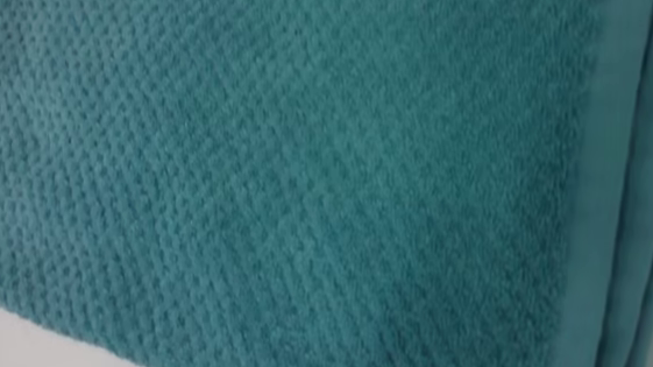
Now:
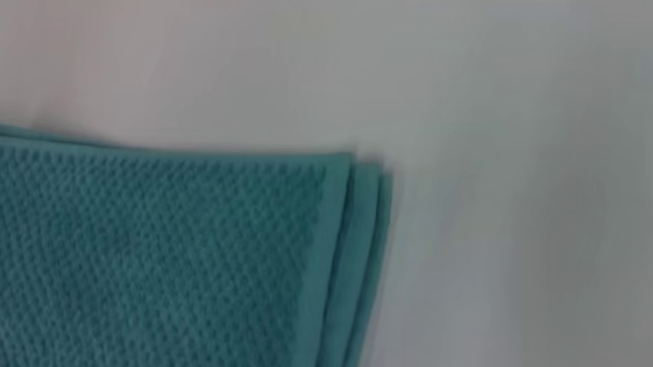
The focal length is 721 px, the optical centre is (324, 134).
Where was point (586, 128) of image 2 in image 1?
out of view
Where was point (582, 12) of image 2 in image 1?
out of view
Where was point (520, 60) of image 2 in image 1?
out of view
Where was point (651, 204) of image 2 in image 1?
out of view
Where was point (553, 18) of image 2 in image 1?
out of view
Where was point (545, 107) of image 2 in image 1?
out of view
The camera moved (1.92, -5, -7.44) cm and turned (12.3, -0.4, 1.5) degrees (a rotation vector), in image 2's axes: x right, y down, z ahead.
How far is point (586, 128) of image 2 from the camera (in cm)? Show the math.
Same point in image 1: out of view, so can't triangulate
Depth ~ 31.0 cm
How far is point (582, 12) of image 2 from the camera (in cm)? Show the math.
Same point in image 1: out of view, so can't triangulate
Depth ~ 32.0 cm
